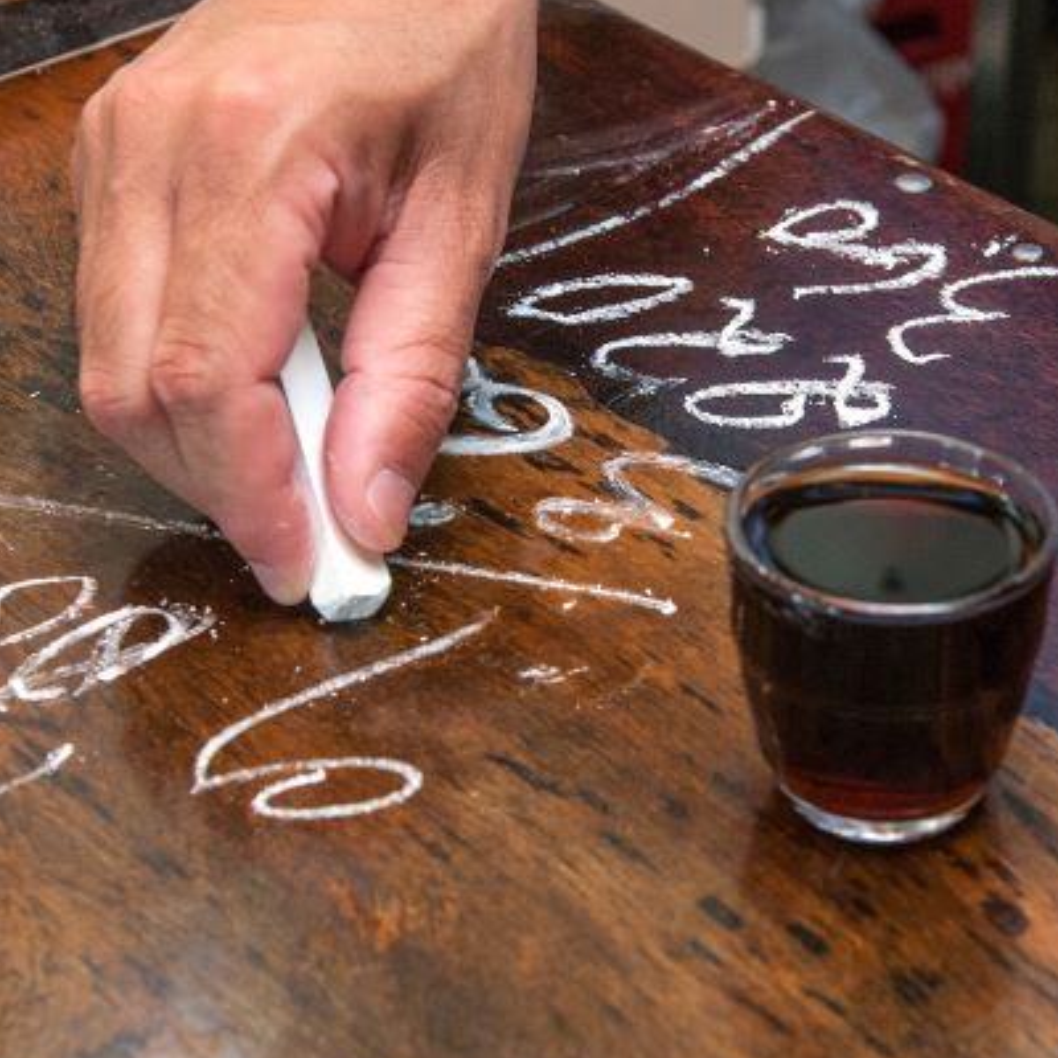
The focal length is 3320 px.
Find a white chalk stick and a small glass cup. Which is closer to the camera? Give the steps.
White chalk stick: at (329, 543), depth ≈ 57.7 cm
Small glass cup: at (887, 622), depth ≈ 50.1 cm
Comparison: 50.1 < 57.7
Closer: small glass cup
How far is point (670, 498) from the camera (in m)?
0.608
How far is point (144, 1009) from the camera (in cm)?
49.6
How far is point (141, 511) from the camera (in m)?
0.606
